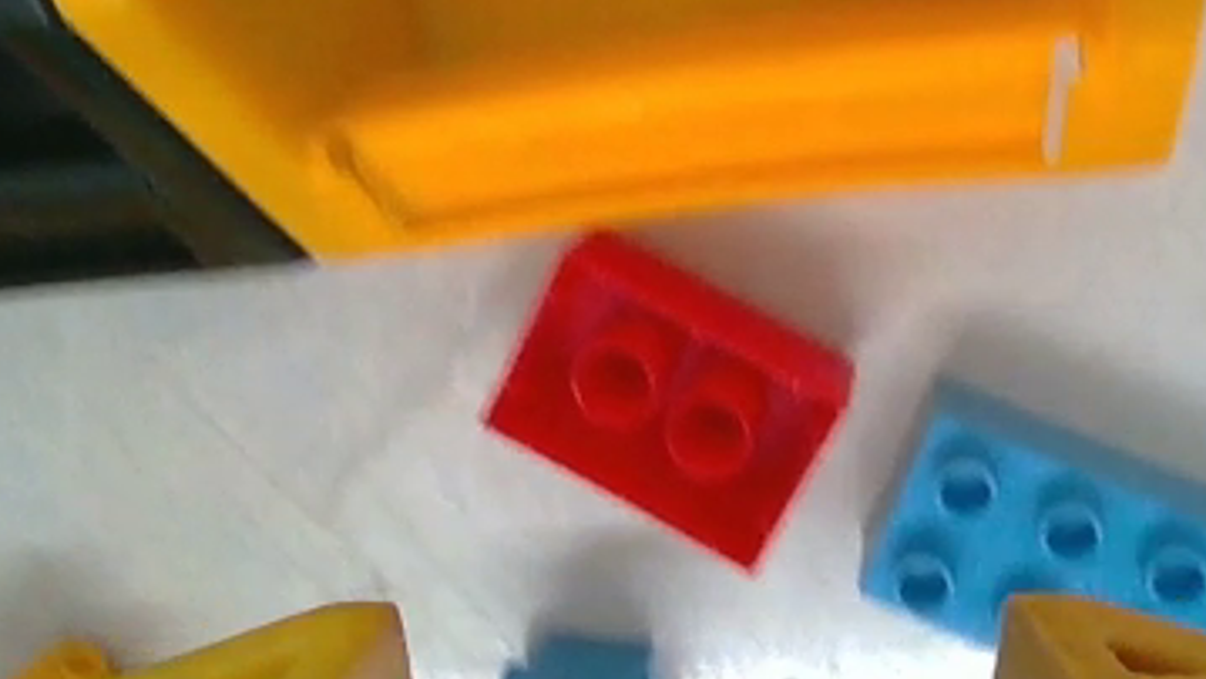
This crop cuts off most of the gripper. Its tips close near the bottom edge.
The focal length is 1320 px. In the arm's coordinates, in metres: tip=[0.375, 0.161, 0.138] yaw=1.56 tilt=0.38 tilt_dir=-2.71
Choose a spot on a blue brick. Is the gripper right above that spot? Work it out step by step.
Blue brick: at (1103, 532)
Where the gripper would land: (822, 305)
Gap right in the picture: about 0.041 m
Gap up in the picture: about -0.028 m
Picture right, in the arm's axes = (cos(yaw), sin(yaw)) = (cos(1.56), sin(1.56)) = (0.011, 1.000)
Picture up, in the arm's axes = (-sin(yaw), cos(yaw)) = (-1.000, 0.011)
Move = gap right * picture right + gap up * picture up = 0.041 * (0.011, 1.000) + (-0.028) * (-1.000, 0.011) = (0.028, 0.041) m
Goal = tip + move = (0.375, 0.161) + (0.028, 0.041) = (0.403, 0.202) m
Distance to move = sqrt(0.028^2 + 0.041^2) = 0.050 m
Lined up (within 0.02 m)? 0.050 >= 0.02, so no
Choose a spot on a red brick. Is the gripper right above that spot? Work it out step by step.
Red brick: at (666, 394)
Where the gripper would land: (822, 305)
Gap right in the picture: about -0.022 m
Gap up in the picture: about -0.010 m
Picture right, in the arm's axes = (cos(yaw), sin(yaw)) = (cos(1.56), sin(1.56)) = (0.011, 1.000)
Picture up, in the arm's axes = (-sin(yaw), cos(yaw)) = (-1.000, 0.011)
Move = gap right * picture right + gap up * picture up = -0.022 * (0.011, 1.000) + (-0.010) * (-1.000, 0.011) = (0.010, -0.022) m
Goal = tip + move = (0.375, 0.161) + (0.010, -0.022) = (0.385, 0.139) m
Distance to move = sqrt(0.010^2 + (-0.022)^2) = 0.024 m
Lined up (within 0.02 m)? 0.024 >= 0.02, so no
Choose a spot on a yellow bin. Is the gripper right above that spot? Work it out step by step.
Yellow bin: at (626, 105)
Where the gripper would land: (822, 305)
Gap right in the picture: about -0.021 m
Gap up in the picture: about 0.035 m
Picture right, in the arm's axes = (cos(yaw), sin(yaw)) = (cos(1.56), sin(1.56)) = (0.011, 1.000)
Picture up, in the arm's axes = (-sin(yaw), cos(yaw)) = (-1.000, 0.011)
Move = gap right * picture right + gap up * picture up = -0.021 * (0.011, 1.000) + 0.035 * (-1.000, 0.011) = (-0.035, -0.021) m
Goal = tip + move = (0.375, 0.161) + (-0.035, -0.021) = (0.340, 0.140) m
Distance to move = sqrt((-0.035)^2 + (-0.021)^2) = 0.041 m
Lined up (within 0.02 m)? 0.041 >= 0.02, so no
